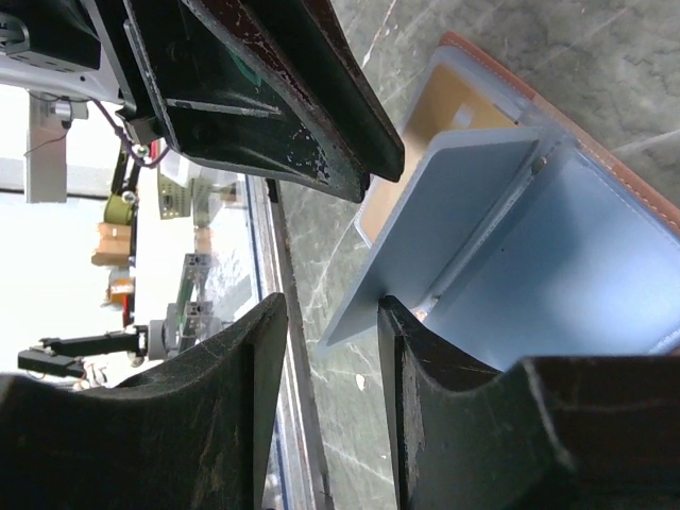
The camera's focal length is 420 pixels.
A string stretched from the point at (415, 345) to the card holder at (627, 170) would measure 8 cm.
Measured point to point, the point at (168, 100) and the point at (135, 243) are 296 cm apart.
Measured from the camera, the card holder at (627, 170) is 12 cm away.
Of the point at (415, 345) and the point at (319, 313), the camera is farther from the point at (319, 313).
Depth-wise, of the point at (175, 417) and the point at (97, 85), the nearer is the point at (175, 417).
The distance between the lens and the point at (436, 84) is 17 cm.
